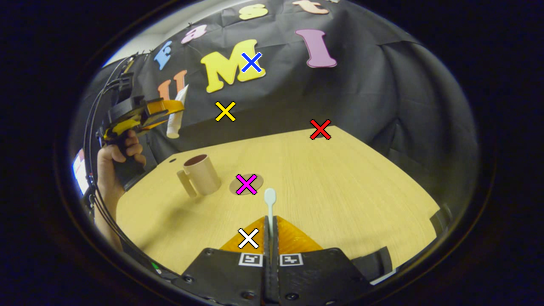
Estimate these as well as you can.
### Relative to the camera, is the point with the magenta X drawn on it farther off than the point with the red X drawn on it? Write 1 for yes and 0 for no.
0

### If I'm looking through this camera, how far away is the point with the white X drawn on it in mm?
94 millimetres

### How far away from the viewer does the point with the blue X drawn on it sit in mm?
506 millimetres

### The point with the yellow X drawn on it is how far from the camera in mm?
639 millimetres

